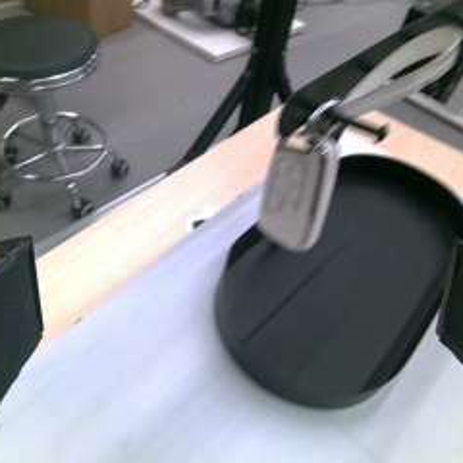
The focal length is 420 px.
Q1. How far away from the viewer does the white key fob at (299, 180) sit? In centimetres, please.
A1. about 22.5 centimetres

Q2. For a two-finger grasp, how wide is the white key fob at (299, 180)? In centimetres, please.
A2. about 3.6 centimetres

